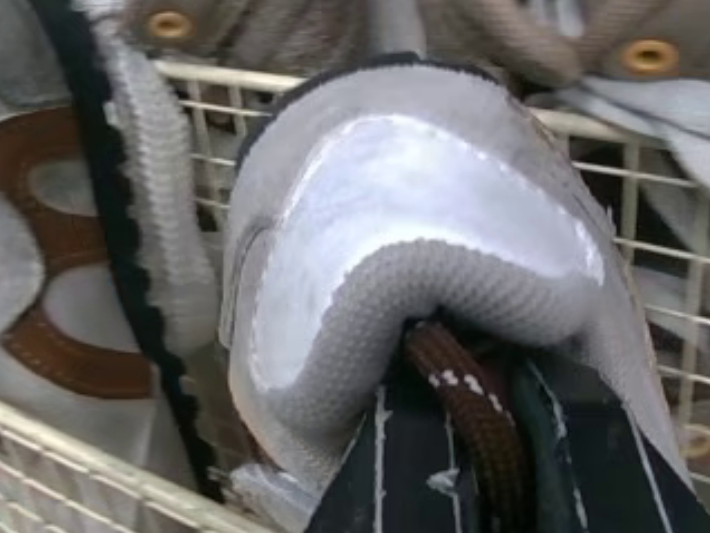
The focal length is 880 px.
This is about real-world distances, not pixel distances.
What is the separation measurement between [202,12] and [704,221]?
99 millimetres

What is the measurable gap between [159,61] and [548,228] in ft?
0.38

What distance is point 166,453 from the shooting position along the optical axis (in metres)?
0.18

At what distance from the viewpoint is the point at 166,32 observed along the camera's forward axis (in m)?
0.17

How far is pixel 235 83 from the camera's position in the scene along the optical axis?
0.17m

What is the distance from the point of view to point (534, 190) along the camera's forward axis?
88 mm

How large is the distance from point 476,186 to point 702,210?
0.06 metres

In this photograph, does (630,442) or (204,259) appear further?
(204,259)

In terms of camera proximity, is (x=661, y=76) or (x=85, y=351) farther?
(x=85, y=351)

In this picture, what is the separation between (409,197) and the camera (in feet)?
0.27

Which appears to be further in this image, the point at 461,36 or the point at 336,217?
the point at 461,36

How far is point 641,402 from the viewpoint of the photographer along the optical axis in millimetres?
90

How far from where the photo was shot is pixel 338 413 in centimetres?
8.2

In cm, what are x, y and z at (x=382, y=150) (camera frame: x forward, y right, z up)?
(8.7, 0.3, 1.1)

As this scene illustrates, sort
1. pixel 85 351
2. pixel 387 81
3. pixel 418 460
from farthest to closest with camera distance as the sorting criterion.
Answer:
1. pixel 85 351
2. pixel 387 81
3. pixel 418 460

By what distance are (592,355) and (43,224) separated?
0.377 ft

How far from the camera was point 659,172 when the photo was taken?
0.12 m

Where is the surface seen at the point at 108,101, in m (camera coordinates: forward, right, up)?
(0.176, -0.049, 0.033)

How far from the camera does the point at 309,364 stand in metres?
0.08

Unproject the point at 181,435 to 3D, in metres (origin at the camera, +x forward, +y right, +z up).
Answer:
(0.189, -0.037, -0.037)

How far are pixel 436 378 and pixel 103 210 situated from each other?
119mm

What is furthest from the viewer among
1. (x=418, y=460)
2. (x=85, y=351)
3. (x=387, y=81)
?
(x=85, y=351)
